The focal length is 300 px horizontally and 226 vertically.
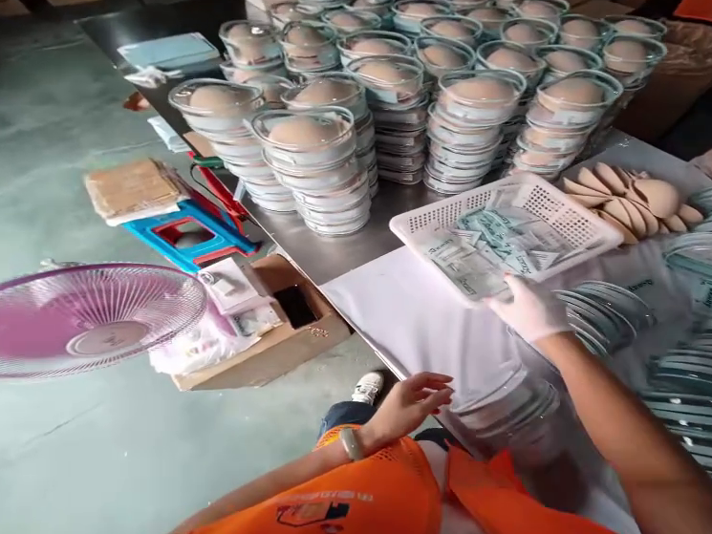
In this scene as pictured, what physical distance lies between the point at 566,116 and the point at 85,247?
2.254 metres

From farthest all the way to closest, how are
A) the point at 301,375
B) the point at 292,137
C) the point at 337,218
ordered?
1. the point at 301,375
2. the point at 337,218
3. the point at 292,137

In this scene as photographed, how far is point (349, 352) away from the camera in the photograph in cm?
133.8

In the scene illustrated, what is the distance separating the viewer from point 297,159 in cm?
52.6

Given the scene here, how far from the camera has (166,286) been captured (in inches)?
29.73

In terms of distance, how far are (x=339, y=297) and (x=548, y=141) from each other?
61.3 cm

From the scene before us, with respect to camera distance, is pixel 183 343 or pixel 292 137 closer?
pixel 292 137

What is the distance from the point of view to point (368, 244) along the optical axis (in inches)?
37.51

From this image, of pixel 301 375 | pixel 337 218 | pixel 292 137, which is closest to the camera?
pixel 292 137

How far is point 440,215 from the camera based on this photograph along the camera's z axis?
26.59 inches

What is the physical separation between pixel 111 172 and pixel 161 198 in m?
0.252

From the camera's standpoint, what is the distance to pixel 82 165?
7.317 feet

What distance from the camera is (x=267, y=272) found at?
1.073 metres

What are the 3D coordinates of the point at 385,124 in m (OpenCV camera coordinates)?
(0.066, -0.405, 0.660)

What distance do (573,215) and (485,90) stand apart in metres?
0.380

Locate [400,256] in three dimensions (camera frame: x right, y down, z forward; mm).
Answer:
(99, -32, 658)

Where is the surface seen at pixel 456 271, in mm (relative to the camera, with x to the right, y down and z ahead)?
(211, 13, 614)

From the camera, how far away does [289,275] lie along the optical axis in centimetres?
103.4

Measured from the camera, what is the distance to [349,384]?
1.254m

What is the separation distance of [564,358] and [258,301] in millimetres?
832

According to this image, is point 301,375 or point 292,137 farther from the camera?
point 301,375

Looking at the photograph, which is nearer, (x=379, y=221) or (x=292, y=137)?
(x=292, y=137)

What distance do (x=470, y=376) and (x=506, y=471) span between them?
19.8 centimetres
